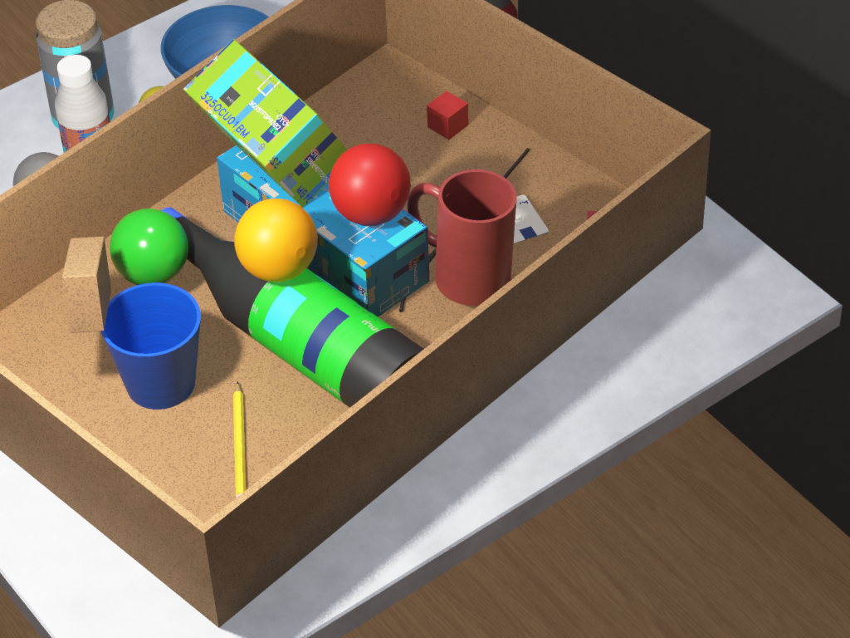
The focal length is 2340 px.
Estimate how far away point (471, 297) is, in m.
2.032
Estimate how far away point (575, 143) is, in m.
2.175
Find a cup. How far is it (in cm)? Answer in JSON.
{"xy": [150, 331], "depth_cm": 200.2}
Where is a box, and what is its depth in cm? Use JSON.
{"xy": [86, 284], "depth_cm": 189.6}
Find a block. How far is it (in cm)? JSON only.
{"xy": [447, 115], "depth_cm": 219.0}
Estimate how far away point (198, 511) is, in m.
1.908
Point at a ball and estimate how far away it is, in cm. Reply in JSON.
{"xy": [148, 247], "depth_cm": 200.0}
